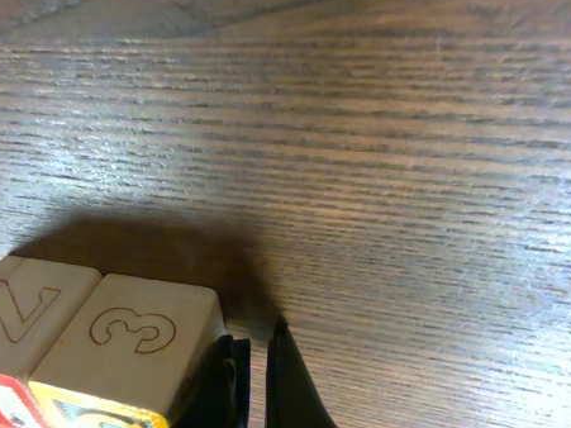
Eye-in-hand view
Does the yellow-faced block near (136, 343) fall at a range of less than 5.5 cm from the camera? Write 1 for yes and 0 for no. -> 0
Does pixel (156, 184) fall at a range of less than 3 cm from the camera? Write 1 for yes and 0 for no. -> 0
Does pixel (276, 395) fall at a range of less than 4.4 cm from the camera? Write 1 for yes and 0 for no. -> 0
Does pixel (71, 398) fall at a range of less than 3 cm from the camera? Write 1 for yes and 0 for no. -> 0
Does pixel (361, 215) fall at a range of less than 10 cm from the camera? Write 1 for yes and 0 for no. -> 1
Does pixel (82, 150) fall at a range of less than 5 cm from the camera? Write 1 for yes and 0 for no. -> 0
